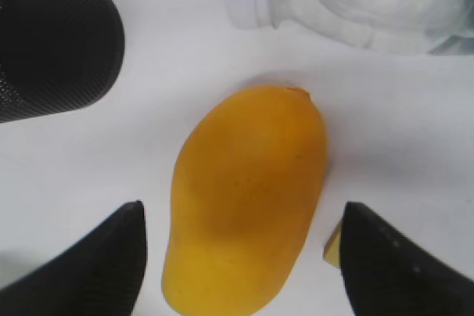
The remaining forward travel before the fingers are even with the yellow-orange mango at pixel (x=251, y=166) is 0.03 meters.
